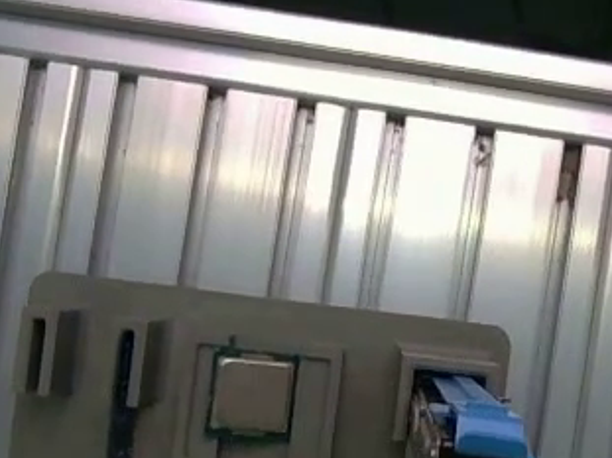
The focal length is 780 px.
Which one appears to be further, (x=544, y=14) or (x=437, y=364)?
(x=544, y=14)

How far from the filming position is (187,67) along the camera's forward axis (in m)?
0.36

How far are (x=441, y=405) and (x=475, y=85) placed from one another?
179 millimetres

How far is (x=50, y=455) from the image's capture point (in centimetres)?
33.9

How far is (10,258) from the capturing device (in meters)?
0.36

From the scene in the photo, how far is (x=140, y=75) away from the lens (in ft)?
1.20

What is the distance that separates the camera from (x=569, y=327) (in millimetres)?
334

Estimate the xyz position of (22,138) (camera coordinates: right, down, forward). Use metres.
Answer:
(-0.124, -0.039, 0.365)

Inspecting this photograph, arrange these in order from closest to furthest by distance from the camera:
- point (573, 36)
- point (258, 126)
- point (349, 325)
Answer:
point (349, 325) < point (258, 126) < point (573, 36)

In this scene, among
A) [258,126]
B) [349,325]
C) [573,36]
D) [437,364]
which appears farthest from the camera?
[573,36]

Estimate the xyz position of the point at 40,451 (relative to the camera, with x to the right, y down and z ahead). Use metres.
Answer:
(-0.112, 0.095, 0.340)

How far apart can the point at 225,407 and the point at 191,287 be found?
0.182 ft

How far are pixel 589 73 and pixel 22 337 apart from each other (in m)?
0.26

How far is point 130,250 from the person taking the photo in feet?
1.16

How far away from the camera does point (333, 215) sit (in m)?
0.35

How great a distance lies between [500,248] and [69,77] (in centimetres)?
20.5

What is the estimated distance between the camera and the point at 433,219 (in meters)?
0.34

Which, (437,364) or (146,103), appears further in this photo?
(146,103)

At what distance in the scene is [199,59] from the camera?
0.36 m

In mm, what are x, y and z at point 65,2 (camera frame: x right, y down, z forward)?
(-104, -99, 364)

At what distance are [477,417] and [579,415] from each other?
0.561 ft

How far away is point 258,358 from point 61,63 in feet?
0.52

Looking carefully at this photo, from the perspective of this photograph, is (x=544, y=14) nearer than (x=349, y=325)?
No
